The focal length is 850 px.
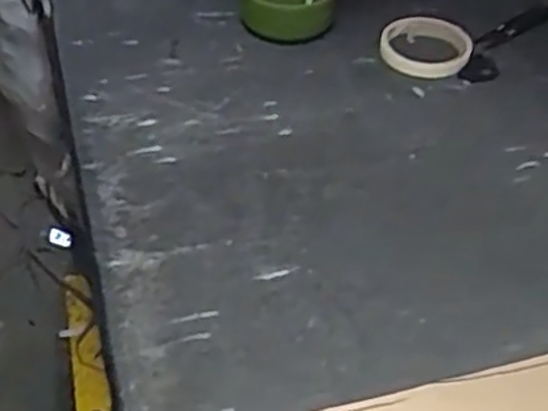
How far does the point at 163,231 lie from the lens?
0.634m

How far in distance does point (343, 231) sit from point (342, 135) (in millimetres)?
115

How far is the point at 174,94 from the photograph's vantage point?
30.08 inches

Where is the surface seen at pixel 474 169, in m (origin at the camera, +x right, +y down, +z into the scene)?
(0.167, -0.030, 0.704)

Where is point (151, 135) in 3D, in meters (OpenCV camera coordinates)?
(-0.103, -0.059, 0.713)

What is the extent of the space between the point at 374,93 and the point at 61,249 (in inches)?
47.61

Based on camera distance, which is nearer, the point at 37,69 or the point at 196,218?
the point at 196,218

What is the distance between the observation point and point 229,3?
2.889 ft

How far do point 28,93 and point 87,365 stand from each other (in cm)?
52.2

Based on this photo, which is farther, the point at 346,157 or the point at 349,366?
the point at 346,157

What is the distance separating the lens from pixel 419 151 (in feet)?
2.356

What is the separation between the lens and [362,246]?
24.76 inches

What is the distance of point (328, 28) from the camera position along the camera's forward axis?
2.774 ft

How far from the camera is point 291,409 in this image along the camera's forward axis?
52.6 centimetres

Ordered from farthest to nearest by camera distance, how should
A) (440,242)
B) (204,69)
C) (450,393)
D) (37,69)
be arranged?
1. (37,69)
2. (204,69)
3. (440,242)
4. (450,393)

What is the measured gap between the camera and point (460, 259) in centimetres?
62.3

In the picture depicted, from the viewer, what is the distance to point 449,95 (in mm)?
786

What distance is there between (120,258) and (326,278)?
14.9 centimetres

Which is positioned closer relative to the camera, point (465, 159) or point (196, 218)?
point (196, 218)

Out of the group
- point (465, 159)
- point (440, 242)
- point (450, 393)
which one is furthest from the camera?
point (465, 159)

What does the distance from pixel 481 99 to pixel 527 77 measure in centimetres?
6.5

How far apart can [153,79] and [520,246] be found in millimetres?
359

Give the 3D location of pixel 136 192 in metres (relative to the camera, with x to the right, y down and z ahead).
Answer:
(-0.107, -0.010, 0.661)
